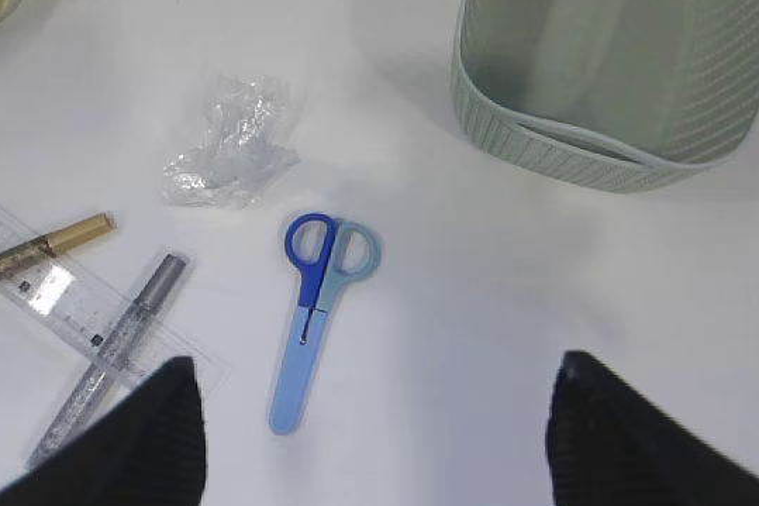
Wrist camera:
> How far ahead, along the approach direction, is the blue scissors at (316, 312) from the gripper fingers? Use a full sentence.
The forward distance from the fingertips along the gripper's pointing direction to the blue scissors at (316, 312) is 235 millimeters.
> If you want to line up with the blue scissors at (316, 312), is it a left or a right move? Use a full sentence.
To line up with the blue scissors at (316, 312), the gripper must shift left.
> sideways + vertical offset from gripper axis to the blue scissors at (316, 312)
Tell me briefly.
Move 28 millimeters left and 130 millimeters down.
